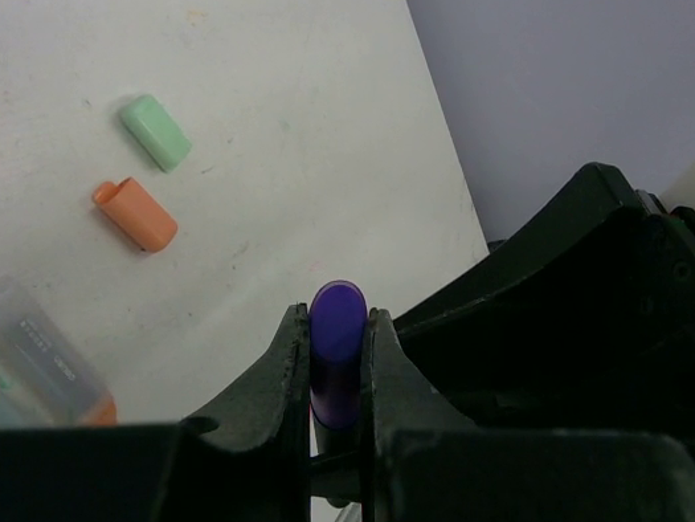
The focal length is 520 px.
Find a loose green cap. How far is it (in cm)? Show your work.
Pixel: (155, 131)
Endpoints: (131, 102), (180, 161)
Span in the image = sqrt((180 - 131)^2 + (161 - 102)^2) = 77 px
Physical span: about 4.1 cm
Distance = focal length * physical span / span in the image = 520 * 4.1 / 77 = 27.7 cm
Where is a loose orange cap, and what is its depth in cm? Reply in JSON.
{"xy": [137, 213], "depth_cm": 27.6}
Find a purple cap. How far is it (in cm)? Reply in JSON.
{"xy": [338, 329], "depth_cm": 12.8}
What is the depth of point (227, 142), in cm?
35.8
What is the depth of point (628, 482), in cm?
3.2
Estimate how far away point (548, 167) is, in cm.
69.7
